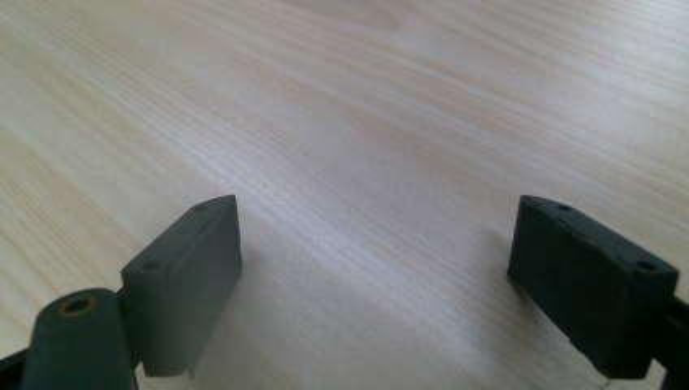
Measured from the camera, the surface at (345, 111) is 5.2 in away.
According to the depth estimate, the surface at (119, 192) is 4.6 in from the camera.
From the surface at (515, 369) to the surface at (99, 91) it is 6.7 in.
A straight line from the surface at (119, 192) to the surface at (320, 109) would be 2.9 in long.
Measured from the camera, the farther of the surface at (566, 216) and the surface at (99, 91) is the surface at (99, 91).
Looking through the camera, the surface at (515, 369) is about 3.5 in away.
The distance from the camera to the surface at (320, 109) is 5.2 in.
